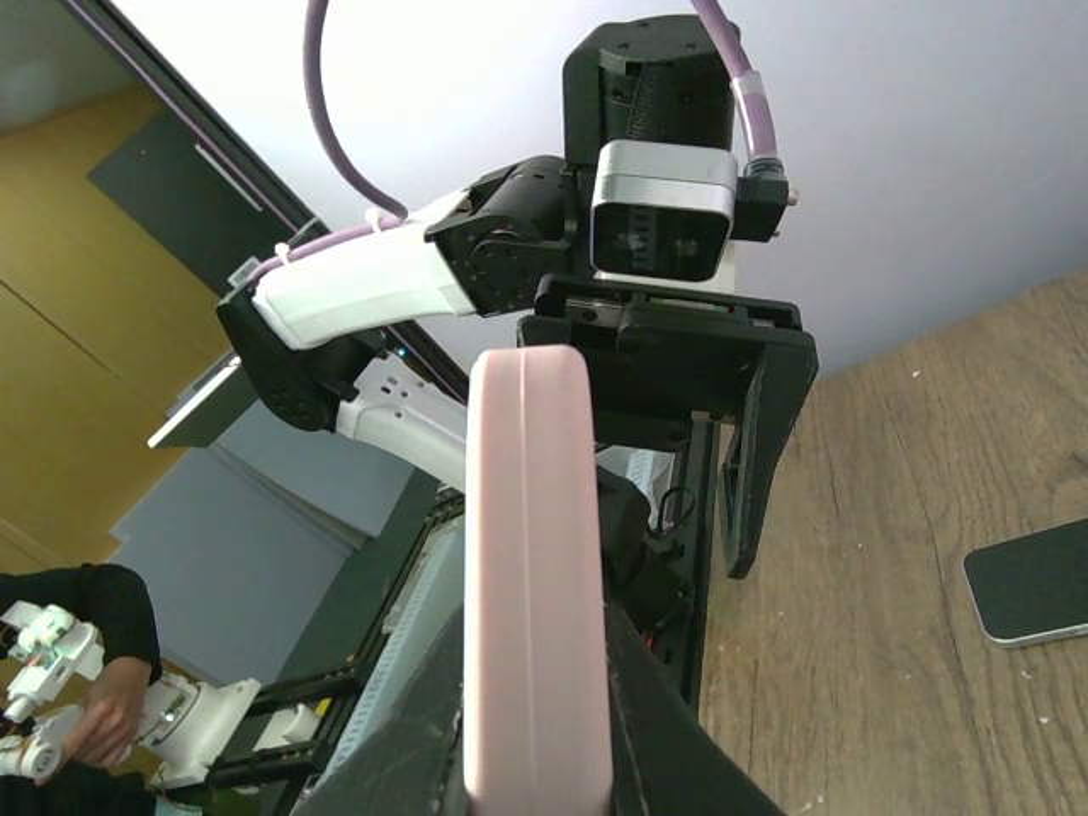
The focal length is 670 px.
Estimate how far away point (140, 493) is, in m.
3.083
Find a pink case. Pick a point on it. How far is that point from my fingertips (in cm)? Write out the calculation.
Where the fingertips would meet: at (551, 647), depth: about 9.5 cm
Pink case: at (538, 743), depth: about 5.4 cm
Ahead = object depth - fingertip depth = 5.4 - 9.5 = -4.1 cm
Right of the fingertips: about -0.2 cm
Down from the fingertips: about -0.7 cm
Straight-line distance = sqrt(ahead^2 + right^2 + down^2) = sqrt((-4.1)^2 + (-0.2)^2 + (-0.7)^2) = 4.2 cm
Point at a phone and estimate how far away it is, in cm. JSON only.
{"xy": [1029, 582], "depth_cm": 39.4}
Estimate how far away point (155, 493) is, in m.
3.152
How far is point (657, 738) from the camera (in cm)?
6.3
